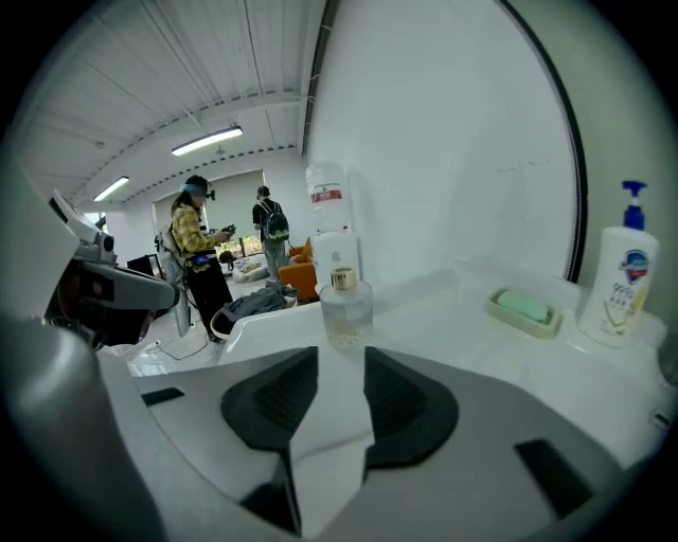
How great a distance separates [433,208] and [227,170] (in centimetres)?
479.1

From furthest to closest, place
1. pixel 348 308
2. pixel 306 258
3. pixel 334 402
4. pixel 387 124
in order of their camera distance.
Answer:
1. pixel 306 258
2. pixel 387 124
3. pixel 348 308
4. pixel 334 402

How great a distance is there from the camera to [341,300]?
185 mm

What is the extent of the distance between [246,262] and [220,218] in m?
1.446

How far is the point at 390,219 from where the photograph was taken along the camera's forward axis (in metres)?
0.674

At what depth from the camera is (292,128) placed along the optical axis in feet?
8.313

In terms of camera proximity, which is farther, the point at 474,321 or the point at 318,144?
the point at 318,144

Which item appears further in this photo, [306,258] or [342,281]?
[306,258]

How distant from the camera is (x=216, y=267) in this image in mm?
1103

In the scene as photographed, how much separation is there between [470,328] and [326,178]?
106.3 centimetres

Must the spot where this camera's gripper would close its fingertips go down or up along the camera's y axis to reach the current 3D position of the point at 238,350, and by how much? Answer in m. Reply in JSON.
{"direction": "down", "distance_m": 0.058}

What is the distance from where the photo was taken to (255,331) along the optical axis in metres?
0.224

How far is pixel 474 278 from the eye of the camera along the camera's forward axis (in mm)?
305

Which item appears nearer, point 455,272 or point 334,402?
point 334,402

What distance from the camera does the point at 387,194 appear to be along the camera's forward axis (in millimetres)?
653

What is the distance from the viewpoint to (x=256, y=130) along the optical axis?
229.9cm

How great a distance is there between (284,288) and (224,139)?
3.479m

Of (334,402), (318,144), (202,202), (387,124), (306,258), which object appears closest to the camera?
(334,402)

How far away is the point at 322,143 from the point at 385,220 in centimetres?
161.4

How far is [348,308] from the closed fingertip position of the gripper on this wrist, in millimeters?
79

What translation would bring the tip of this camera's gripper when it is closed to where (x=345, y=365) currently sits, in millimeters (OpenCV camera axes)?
(13, 54, 59)

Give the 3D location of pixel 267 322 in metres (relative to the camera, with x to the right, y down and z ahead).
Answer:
(-0.120, 0.085, 0.245)

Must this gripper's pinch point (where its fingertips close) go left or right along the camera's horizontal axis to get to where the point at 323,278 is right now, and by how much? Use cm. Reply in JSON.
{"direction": "left", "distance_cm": 10.6}

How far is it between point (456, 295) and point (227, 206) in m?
4.903

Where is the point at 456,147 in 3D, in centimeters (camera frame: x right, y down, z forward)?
(29.1, -31.1, 28.9)

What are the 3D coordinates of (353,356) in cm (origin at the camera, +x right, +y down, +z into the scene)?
(1.6, 10.2, 17.8)

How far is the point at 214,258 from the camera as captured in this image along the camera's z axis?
1.081 metres
